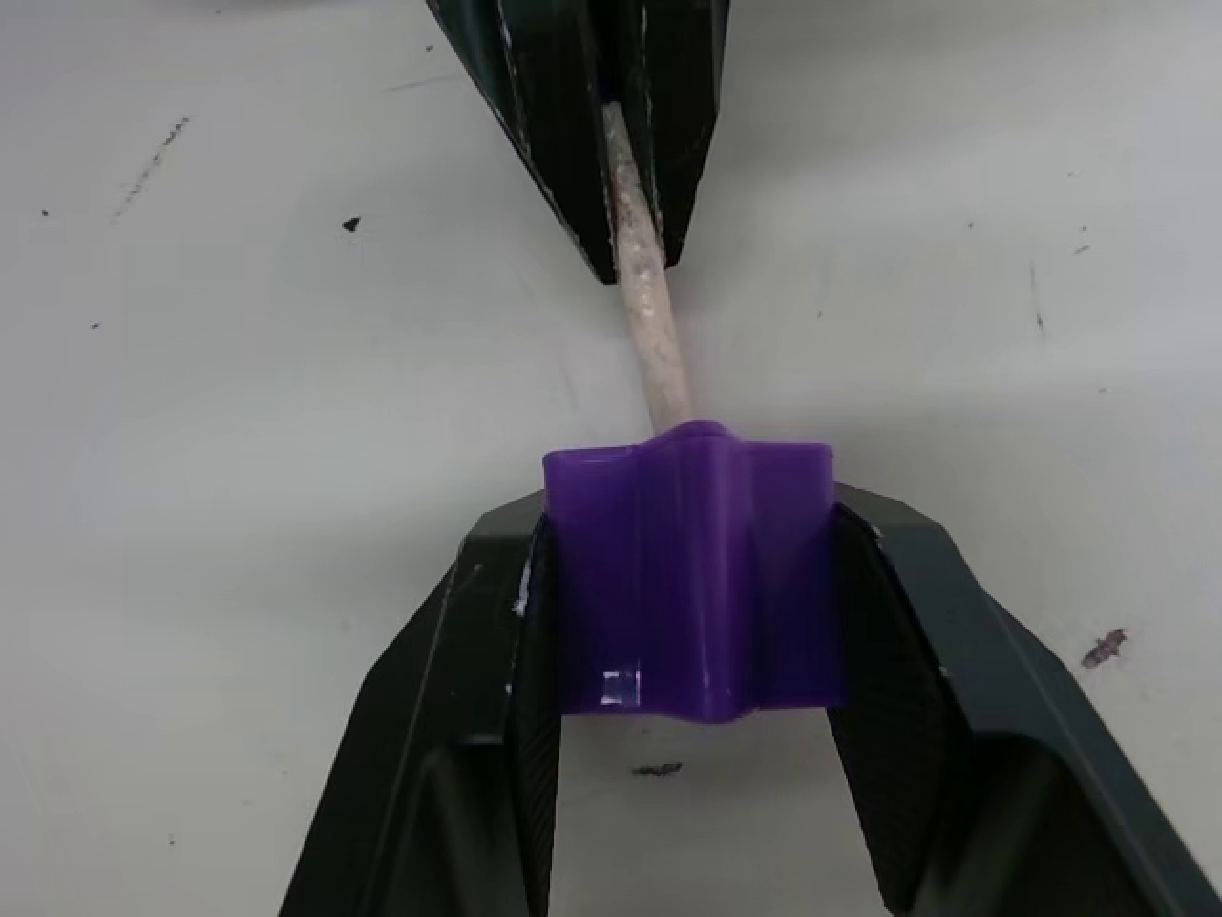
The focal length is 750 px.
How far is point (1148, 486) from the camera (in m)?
0.101
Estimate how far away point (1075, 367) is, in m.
0.104
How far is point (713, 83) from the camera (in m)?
0.084
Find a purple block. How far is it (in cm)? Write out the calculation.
Position in the image: (692, 575)
Edges: (687, 423), (702, 723)
Size in the image = sqrt((702 - 687)^2 + (723 - 423)^2) = 300 px
True size ≈ 3.0 cm
Depth = focal length * true size / size in the image = 750 * 3.0 / 300 = 7.5 cm
